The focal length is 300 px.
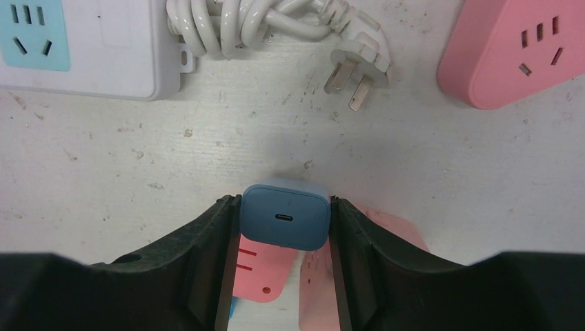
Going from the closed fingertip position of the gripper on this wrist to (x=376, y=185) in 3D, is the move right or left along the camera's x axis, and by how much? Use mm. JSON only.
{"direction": "right", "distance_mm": 58}

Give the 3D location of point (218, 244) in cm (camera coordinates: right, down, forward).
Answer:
(-2.4, 2.7, 10.0)

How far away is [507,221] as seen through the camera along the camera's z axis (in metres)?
0.198

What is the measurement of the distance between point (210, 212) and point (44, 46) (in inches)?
4.70

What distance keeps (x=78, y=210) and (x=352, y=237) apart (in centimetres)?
20.6

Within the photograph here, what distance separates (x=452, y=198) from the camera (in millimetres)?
194

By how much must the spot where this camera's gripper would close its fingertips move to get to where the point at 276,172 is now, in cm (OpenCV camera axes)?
(-0.6, -1.4, 4.4)

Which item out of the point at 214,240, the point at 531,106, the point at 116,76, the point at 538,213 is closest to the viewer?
the point at 214,240

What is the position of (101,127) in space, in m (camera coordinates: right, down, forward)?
(-0.120, -0.024, 0.189)

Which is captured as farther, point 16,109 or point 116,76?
point 16,109

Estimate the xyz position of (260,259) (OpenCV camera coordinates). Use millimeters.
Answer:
(-20, 62, 197)

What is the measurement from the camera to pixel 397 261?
7.0cm

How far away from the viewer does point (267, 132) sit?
18.5 centimetres

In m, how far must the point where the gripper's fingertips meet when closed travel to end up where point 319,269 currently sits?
0.044

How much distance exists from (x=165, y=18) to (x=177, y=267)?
12.6 centimetres

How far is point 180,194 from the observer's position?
0.662ft

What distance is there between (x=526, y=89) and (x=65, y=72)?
224 millimetres

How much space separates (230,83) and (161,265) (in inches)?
5.21

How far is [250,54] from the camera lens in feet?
0.556

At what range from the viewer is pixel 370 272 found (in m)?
0.072

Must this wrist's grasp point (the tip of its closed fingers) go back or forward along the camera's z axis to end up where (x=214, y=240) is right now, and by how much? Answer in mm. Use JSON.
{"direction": "back", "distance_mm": 53}

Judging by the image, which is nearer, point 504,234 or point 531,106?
point 531,106

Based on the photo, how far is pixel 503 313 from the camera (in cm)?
3.3

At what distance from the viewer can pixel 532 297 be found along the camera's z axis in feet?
0.098

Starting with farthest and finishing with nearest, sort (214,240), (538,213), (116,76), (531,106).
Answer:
(538,213) → (531,106) → (116,76) → (214,240)

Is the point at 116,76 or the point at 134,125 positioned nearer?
the point at 116,76

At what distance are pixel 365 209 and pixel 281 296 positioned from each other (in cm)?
9.6
